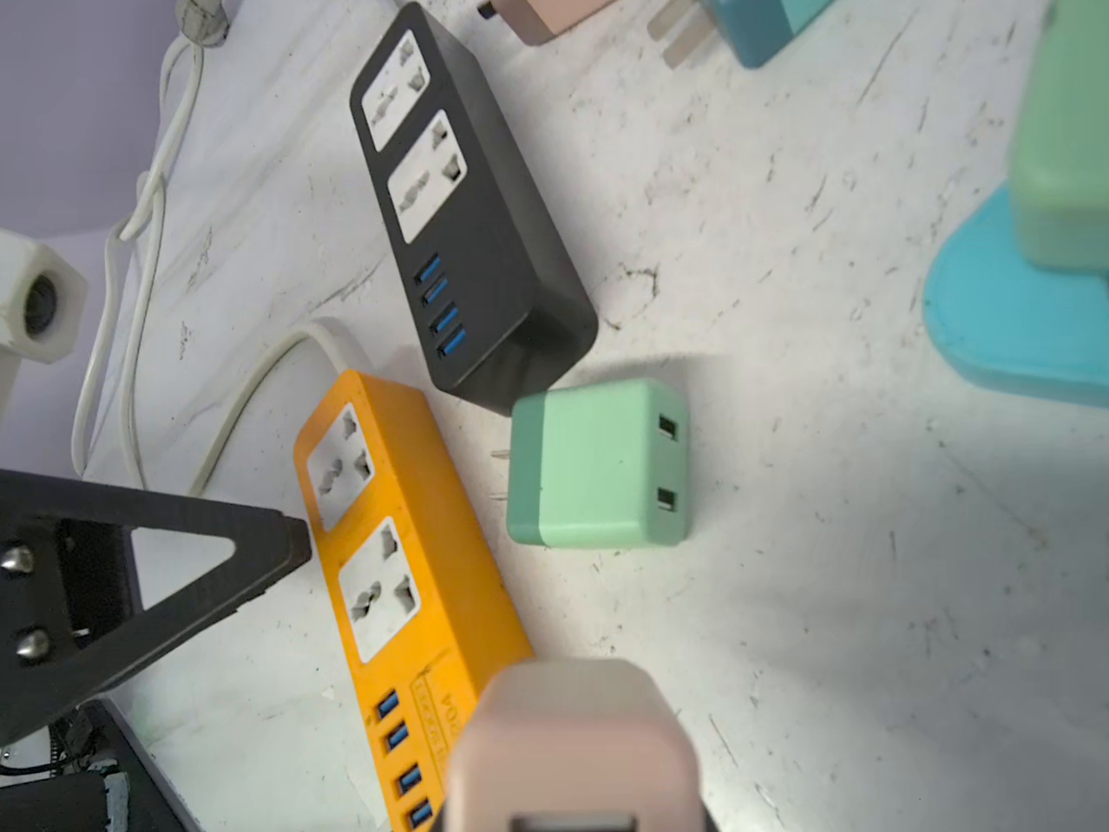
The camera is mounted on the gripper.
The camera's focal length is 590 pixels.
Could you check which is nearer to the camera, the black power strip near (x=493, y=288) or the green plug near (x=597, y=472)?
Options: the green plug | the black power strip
the green plug
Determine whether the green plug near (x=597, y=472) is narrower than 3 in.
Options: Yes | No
Yes
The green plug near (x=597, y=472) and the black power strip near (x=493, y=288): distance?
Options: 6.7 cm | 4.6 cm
6.7 cm
